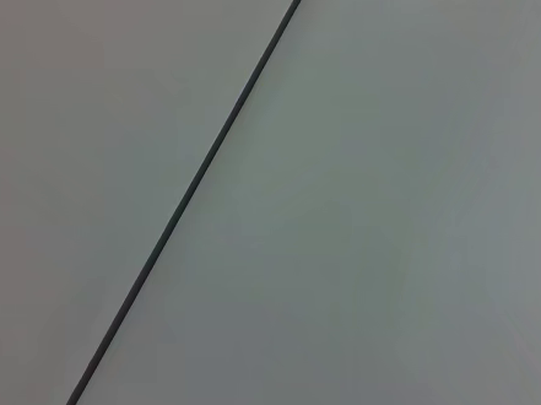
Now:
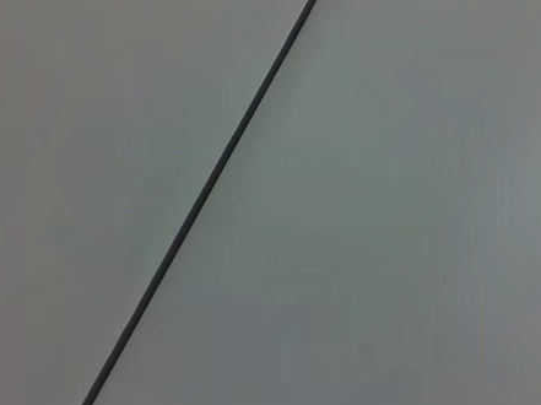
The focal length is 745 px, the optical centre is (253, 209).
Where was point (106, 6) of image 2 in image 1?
[62, 77]
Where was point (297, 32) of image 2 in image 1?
[246, 99]
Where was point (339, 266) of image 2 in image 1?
[285, 323]
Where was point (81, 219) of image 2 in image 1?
[35, 280]
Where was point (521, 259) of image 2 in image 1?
[455, 315]
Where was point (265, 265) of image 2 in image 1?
[214, 322]
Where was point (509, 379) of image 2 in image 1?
out of view
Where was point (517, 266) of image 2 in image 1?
[451, 322]
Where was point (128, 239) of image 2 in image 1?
[81, 299]
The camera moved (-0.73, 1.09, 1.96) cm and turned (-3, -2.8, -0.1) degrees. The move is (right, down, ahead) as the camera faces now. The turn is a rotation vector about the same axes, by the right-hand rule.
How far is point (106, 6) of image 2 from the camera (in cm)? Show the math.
Same point in image 1: (62, 77)
Lens distortion: small
Without the rotation = (62, 77) rotated by (3, 2.8, 0.1) degrees = (99, 38)
Shift in y = 38 - 6 = 32 px
Pixels from centre = 38 - 209 = -171 px
Depth = (focal length * move down - pixels from centre * move ahead) / shift = (745 * 1.09 - (-171) * 1.96) / 32 = (812.05 - (-335.16)) / 32 = 1147.21 / 32 = 35.9 cm
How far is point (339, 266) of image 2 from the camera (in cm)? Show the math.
Same point in image 1: (285, 323)
Lens distortion: small
Without the rotation = (285, 323) rotated by (3, 2.8, 0.1) degrees = (321, 284)
Shift in x = 321 - 339 = -18 px
Pixels from centre = 321 - 253 = 68 px
Depth = (focal length * move right - pixels from centre * move ahead) / shift = (745 * (-0.73) - 68 * 1.96) / (-18) = (-543.85 - 133.28) / (-18) = -677.13 / (-18) = 37.6 cm
